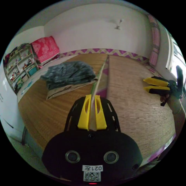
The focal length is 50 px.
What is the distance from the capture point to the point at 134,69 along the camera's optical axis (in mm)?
694

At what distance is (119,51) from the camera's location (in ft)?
4.227

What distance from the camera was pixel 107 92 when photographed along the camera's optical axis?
14.68 inches

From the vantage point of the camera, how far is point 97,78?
1.419 feet

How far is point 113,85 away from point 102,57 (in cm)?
95.6

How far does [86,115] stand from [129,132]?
276 millimetres

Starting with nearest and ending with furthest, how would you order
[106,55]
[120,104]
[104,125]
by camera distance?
[104,125]
[120,104]
[106,55]

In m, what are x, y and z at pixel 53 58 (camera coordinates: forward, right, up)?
(1.525, -1.634, 1.445)

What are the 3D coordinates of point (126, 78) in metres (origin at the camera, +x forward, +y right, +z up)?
(0.504, 0.351, 0.176)

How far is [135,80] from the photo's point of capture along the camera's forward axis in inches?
18.77

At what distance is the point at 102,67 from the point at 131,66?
54.8 cm

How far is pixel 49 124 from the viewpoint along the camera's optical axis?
22.3cm

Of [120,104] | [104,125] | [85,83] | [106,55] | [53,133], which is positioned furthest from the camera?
[106,55]

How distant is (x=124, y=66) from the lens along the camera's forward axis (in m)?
0.752

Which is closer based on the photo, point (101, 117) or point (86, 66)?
point (101, 117)

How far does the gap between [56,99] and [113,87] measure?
43.6 centimetres

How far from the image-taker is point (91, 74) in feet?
1.376

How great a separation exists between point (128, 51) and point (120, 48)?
0.879 feet

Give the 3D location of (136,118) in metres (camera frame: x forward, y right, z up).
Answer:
(0.239, 0.248, -0.139)

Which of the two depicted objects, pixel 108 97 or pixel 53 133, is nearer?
pixel 53 133

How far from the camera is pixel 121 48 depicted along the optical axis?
1210 mm

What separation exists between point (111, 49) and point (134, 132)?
78.70 inches

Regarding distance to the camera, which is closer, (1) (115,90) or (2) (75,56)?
(1) (115,90)
